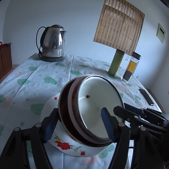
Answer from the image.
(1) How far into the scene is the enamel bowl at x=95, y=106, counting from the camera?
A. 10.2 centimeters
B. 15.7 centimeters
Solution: B
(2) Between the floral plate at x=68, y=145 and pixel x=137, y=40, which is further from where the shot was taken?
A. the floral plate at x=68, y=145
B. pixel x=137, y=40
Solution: B
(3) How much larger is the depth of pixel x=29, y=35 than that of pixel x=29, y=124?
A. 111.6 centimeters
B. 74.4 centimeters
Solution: A
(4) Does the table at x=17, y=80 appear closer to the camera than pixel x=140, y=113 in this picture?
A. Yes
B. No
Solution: B
